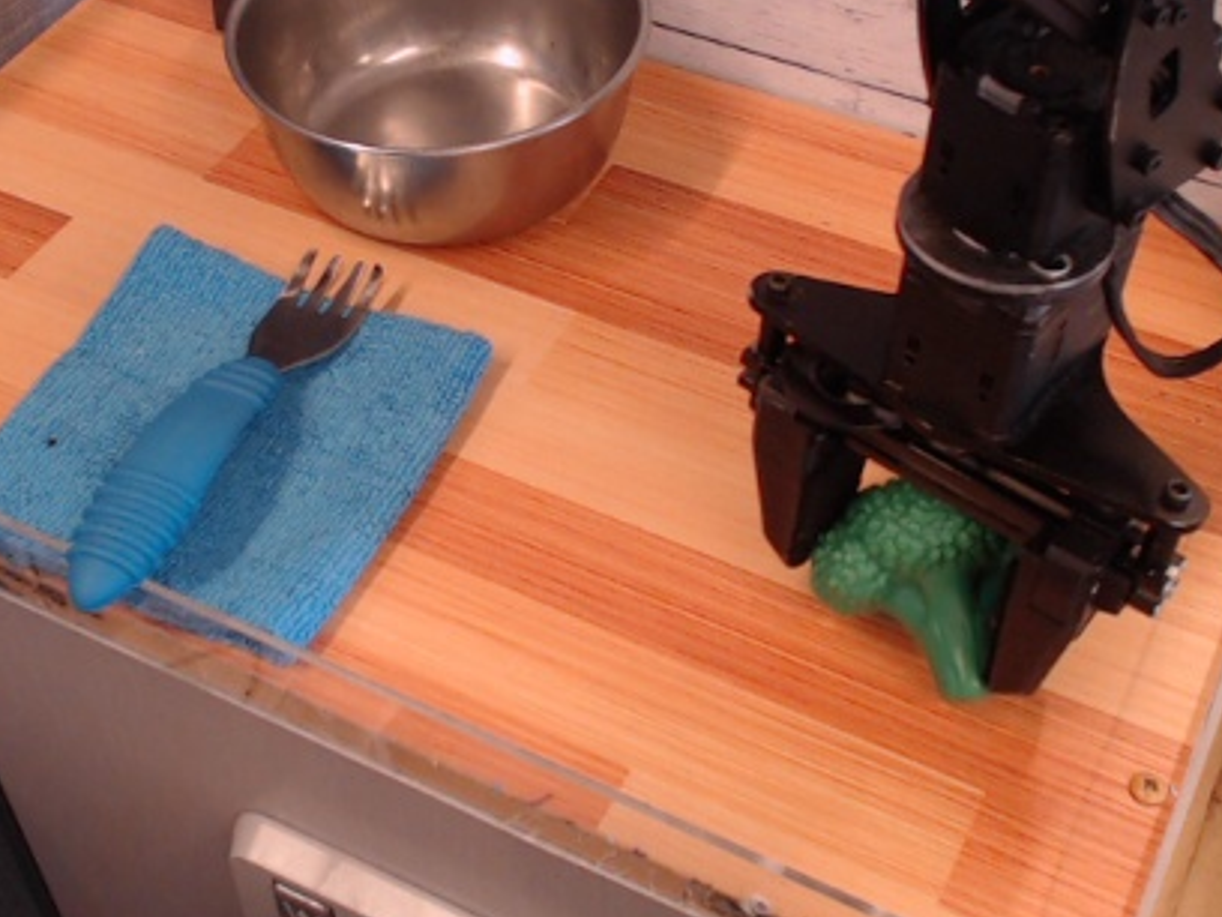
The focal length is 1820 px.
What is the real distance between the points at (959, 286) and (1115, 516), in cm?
6.6
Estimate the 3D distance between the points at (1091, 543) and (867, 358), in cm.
5.8
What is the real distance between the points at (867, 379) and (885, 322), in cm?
1.7
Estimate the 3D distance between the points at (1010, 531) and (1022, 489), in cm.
0.9
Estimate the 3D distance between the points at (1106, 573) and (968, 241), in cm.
7.7
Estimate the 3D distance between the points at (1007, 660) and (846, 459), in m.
0.06
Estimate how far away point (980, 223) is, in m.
0.33
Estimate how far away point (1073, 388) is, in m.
0.37
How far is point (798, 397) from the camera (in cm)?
38.6
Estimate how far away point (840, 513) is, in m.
0.43
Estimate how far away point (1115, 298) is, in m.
0.37
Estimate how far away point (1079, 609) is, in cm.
36.0
